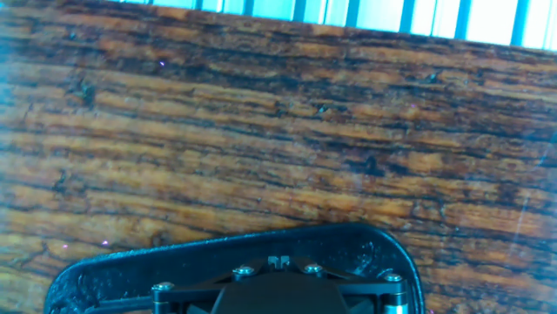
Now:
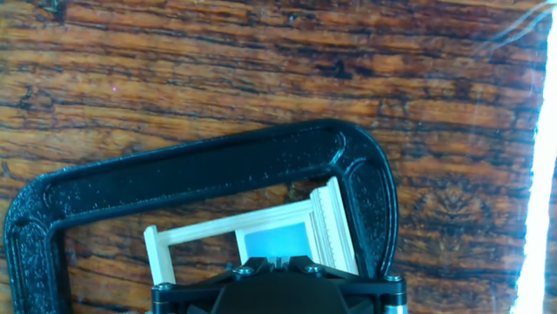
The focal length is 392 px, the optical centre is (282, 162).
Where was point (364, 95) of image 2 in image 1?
[396, 194]
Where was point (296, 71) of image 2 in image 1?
[324, 166]
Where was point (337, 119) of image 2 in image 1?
[366, 222]
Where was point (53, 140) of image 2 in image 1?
[87, 224]
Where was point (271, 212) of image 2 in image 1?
out of view
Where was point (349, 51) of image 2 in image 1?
[382, 147]
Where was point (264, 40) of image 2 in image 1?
[292, 132]
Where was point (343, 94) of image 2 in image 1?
[374, 192]
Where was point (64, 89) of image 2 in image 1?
[95, 175]
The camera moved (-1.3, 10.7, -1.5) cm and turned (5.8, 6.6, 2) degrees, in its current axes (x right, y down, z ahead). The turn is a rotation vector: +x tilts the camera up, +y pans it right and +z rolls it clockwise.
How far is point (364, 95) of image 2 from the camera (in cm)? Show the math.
Match in image 1: (396, 194)
Lens distortion: small
With the camera's turn undone = (396, 194) rotated by (-5.8, -6.6, -2) degrees = (351, 230)
Parallax in y = 230 - 95 = 135 px
Pixels from centre = 230 - 162 = 68 px
Depth = (focal length · move down - pixels from centre · move ahead) / parallax = (392 · 10.7 - 68 · (-1.5)) / 135 = (4194.4 - (-102)) / 135 = 4296.4 / 135 = 31.8 cm
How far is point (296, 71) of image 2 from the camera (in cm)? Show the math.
Match in image 1: (324, 166)
Lens distortion: small
With the camera's turn undone = (324, 166) rotated by (-5.8, -6.6, -2) degrees = (280, 205)
Parallax in y = 205 - 71 = 134 px
Pixels from centre = 205 - 162 = 43 px
Depth = (focal length · move down - pixels from centre · move ahead) / parallax = (392 · 10.7 - 43 · (-1.5)) / 134 = (4194.4 - (-64.5)) / 134 = 4258.9 / 134 = 31.8 cm
